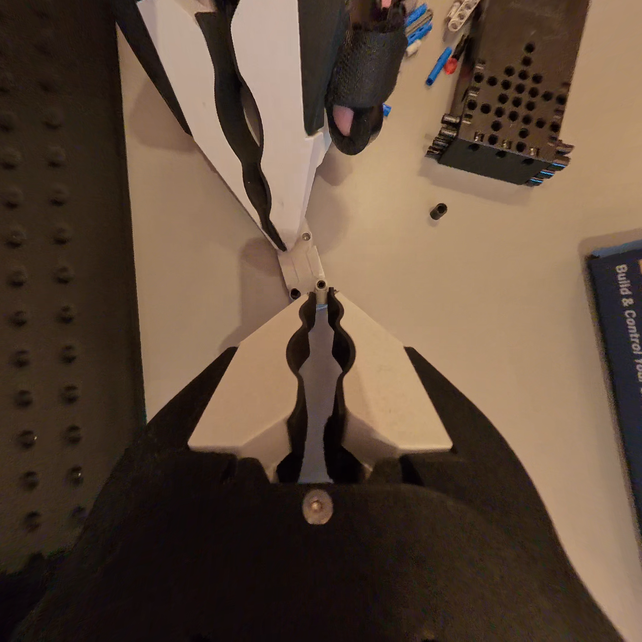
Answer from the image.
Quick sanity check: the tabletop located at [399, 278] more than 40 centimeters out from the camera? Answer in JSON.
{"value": false}
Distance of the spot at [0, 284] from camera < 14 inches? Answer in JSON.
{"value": true}
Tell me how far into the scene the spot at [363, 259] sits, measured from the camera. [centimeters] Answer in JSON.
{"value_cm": 17.1}
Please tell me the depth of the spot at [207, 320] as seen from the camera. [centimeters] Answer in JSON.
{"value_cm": 16.7}
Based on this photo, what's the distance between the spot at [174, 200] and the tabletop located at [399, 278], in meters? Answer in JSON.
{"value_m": 0.150}
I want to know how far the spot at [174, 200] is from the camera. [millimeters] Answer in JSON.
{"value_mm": 169}
